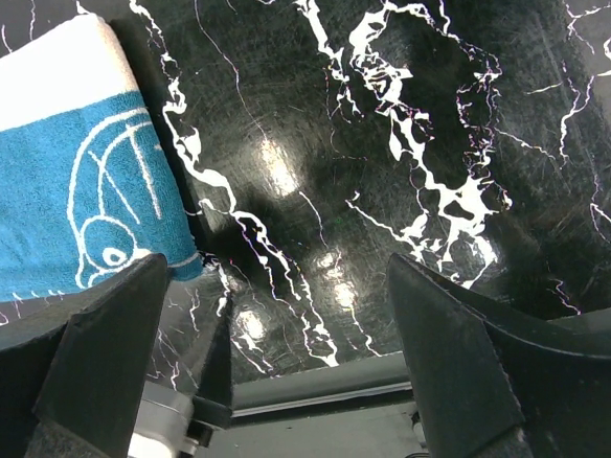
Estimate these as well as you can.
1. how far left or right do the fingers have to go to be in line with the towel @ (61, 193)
0.167 m left.
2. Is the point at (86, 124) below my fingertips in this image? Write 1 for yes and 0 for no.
0.
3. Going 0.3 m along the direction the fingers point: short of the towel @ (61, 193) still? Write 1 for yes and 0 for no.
0
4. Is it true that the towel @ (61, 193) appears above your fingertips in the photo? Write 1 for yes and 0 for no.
1.
